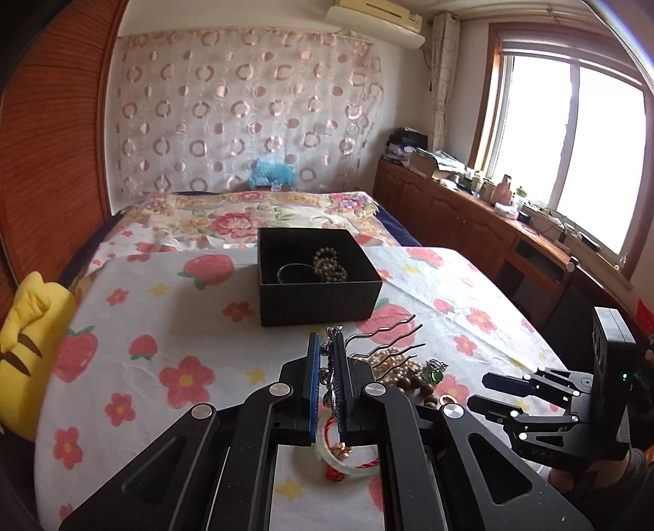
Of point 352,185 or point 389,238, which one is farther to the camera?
point 352,185

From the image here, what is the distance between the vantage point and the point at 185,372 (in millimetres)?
196

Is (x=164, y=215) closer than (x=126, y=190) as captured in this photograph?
Yes

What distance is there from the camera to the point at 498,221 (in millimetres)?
1148

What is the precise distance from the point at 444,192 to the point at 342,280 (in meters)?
1.532

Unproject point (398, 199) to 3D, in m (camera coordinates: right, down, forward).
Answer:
(0.615, -0.669, 2.018)

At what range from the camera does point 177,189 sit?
5.776 feet

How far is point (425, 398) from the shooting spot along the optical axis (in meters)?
0.207

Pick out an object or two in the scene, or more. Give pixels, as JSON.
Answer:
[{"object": "bead bracelet", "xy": [327, 266]}, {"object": "yellow plush", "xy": [29, 343]}]

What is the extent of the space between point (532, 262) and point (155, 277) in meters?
1.497

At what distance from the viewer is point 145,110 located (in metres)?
1.255

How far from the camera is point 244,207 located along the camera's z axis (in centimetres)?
123.9

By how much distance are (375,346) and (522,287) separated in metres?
1.645

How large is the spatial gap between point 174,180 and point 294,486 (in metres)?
2.224

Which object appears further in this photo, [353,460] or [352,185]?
[352,185]

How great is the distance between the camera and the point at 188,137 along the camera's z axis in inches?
60.86

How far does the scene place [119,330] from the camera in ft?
0.686

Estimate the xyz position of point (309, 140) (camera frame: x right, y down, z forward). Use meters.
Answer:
(-0.146, -1.170, 1.910)
